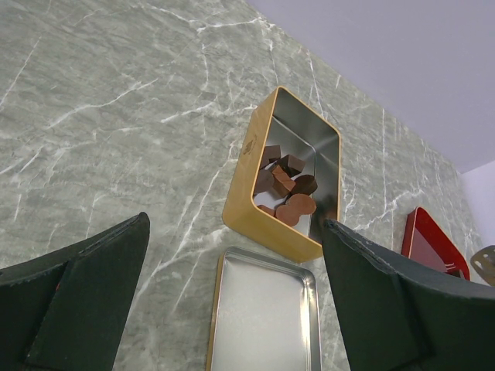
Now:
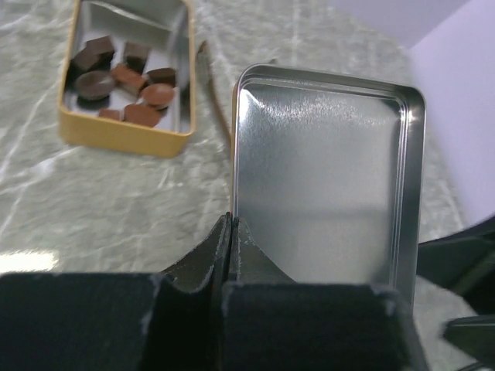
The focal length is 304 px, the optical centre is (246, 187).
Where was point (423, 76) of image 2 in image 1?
[475, 201]
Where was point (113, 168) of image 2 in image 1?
[261, 248]
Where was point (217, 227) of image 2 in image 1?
on the gripper
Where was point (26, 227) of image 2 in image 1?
[199, 292]
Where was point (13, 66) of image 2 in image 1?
[201, 142]
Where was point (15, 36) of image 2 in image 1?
[203, 118]
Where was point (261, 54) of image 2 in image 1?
[361, 161]
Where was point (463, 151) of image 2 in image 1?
out of view
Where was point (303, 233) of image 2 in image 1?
out of view
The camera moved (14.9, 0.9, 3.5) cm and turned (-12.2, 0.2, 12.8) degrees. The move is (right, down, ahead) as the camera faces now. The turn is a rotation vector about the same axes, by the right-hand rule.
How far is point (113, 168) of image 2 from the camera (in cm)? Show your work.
Same point in image 1: (261, 248)
Lens distortion: small
With the camera's turn undone = (261, 248) rotated by (12.2, -0.2, -12.8) degrees = (265, 178)
Shift in x = 265 − 113 = 152 px
Pixels from centre = 265 − 246 = 19 px
Depth = (focal length × move right − pixels from centre × move ahead) ÷ shift = (304 × 14.9 − 19 × 3.5) ÷ 152 = (4529.6 − 66.5) ÷ 152 = 4463.1 ÷ 152 = 29.4 cm
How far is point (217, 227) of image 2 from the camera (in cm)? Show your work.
Same point in image 1: it moves with the camera, so can't triangulate
Depth by eye ≈ 12.6 cm
